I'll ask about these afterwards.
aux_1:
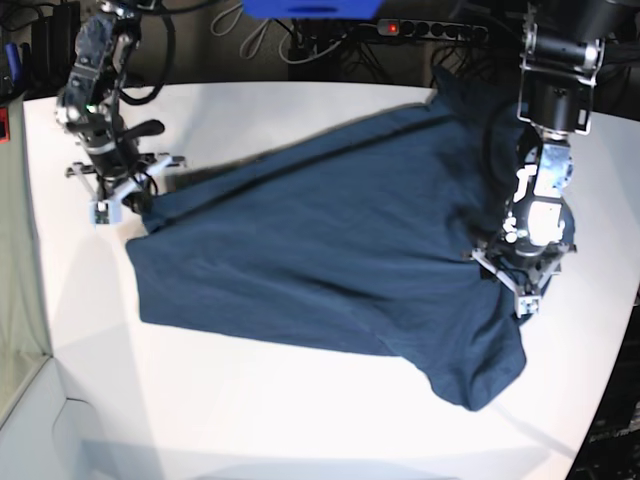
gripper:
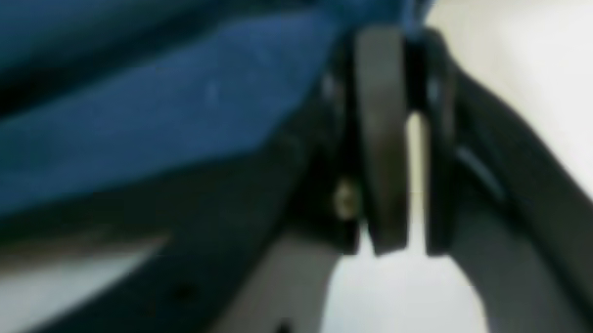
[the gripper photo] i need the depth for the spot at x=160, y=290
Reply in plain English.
Depth: 2.5 inches.

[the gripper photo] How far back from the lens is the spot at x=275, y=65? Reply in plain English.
The spot at x=275, y=65 sits about 5.7 inches away.

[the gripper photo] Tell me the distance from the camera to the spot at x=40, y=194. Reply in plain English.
Roughly 6.0 inches from the viewpoint.

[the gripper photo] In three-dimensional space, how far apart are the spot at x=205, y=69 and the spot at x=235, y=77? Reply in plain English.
Roughly 0.3 inches in a straight line.

